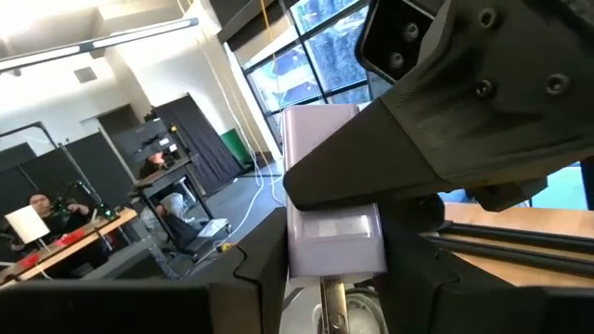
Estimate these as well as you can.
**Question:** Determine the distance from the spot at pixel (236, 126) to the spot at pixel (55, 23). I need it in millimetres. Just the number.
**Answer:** 3058

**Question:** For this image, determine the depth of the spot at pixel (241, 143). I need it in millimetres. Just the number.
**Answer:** 5955

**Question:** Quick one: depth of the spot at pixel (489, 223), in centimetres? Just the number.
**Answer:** 64.0

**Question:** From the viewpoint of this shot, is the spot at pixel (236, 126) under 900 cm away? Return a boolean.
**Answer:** true

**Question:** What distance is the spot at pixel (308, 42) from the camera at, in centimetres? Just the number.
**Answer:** 441.0

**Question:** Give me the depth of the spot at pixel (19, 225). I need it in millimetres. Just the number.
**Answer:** 2293

